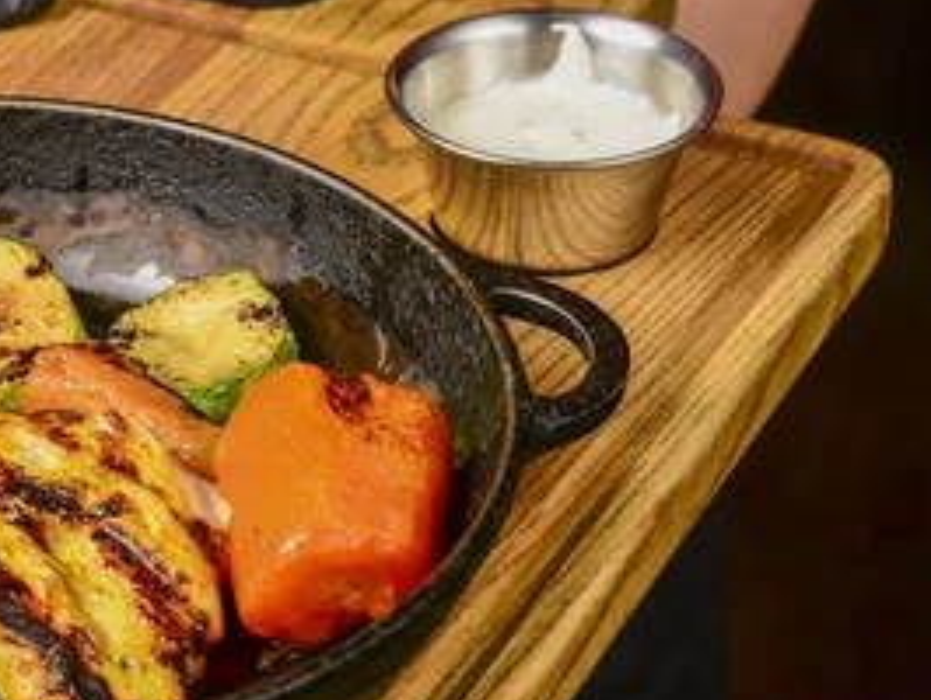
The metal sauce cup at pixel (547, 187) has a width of 2.5 inches.
